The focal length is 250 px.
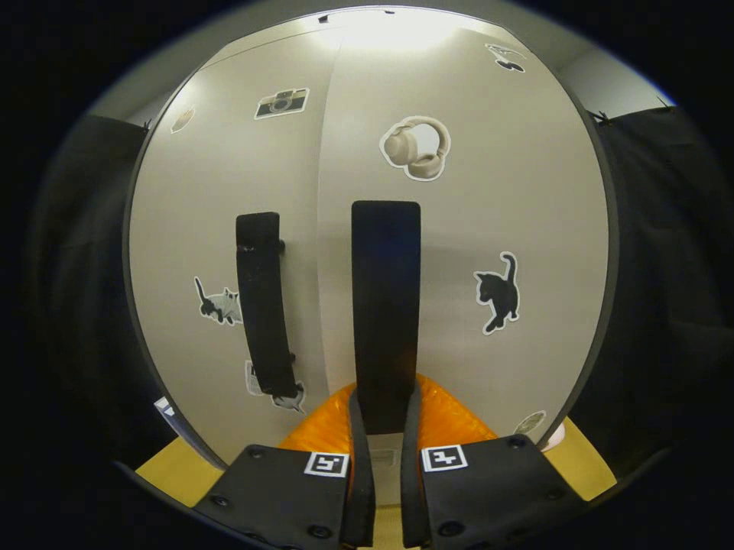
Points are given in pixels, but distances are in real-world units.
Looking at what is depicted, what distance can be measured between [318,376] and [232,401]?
0.392 feet

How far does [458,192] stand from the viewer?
5.91 inches

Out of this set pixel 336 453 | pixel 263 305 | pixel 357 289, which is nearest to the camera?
pixel 336 453

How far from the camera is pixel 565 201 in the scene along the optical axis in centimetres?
14.2

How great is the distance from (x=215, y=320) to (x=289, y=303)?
0.079 m

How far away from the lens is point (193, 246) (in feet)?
0.576

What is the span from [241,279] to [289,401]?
141 mm

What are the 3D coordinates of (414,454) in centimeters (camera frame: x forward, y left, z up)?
(6.2, -1.6, -7.2)

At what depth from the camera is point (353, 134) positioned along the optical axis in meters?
0.146

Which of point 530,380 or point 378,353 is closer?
point 378,353

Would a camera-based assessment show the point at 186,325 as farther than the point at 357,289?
Yes

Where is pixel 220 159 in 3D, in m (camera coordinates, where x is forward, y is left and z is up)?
(0.164, 0.131, 0.116)

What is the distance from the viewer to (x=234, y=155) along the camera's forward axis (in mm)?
164

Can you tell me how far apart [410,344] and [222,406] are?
246mm

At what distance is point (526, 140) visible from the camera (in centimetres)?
13.8

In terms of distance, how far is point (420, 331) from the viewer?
0.165 m

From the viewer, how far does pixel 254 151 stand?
0.534ft

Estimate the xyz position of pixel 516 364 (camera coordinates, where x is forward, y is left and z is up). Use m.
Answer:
(0.166, -0.126, -0.086)

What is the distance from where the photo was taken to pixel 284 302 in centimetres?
17.6

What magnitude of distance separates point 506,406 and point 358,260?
0.704 feet

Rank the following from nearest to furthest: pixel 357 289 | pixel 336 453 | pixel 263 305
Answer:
pixel 336 453 → pixel 357 289 → pixel 263 305

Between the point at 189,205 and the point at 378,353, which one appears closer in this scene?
the point at 378,353

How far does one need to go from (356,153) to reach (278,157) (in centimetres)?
6.5
